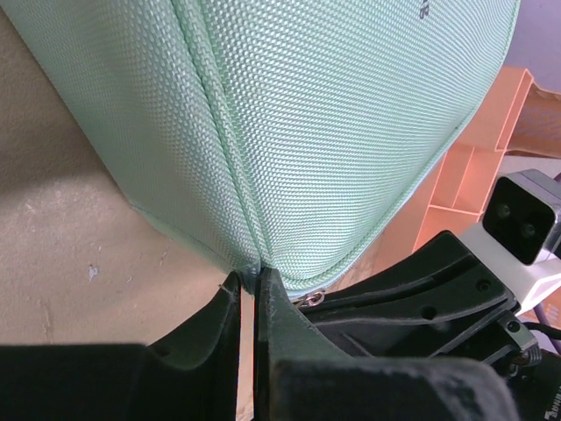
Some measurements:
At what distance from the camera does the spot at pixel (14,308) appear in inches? 6.2
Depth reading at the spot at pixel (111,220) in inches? 7.1
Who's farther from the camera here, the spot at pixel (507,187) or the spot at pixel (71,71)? spot at pixel (507,187)
